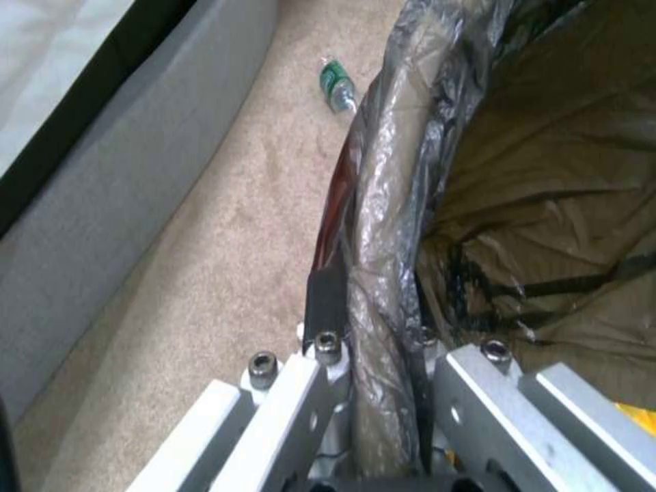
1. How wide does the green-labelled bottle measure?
About 2.9 inches
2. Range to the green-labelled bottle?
About 28.9 inches
